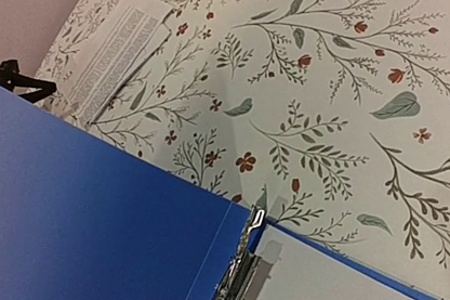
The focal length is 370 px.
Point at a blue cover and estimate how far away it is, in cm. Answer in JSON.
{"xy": [34, 211], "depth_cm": 21.4}
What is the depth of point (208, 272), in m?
0.260
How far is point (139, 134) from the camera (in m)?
0.367
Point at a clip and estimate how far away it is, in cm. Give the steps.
Position in the image: (230, 291)
Edges: (220, 282), (244, 293)
Size in pixels = √((244 - 220)² + (293 - 282)²) = 26 px
Physical size ≈ 1.8 cm
Distance from the camera = focal length · physical size / size in pixels = 370 · 1.8 / 26 = 25.6 cm
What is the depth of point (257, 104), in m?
0.299
